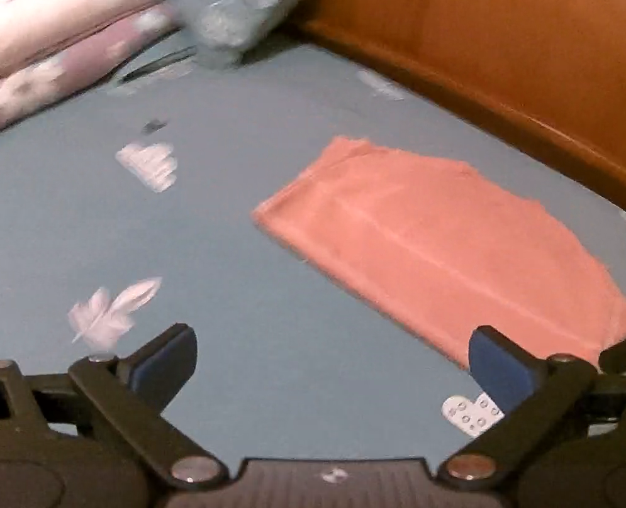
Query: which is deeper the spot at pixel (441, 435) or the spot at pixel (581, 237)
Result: The spot at pixel (581, 237)
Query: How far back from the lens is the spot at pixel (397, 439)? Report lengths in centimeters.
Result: Roughly 37.8 cm
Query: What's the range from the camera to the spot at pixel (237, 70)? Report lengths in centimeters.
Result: Roughly 83.1 cm
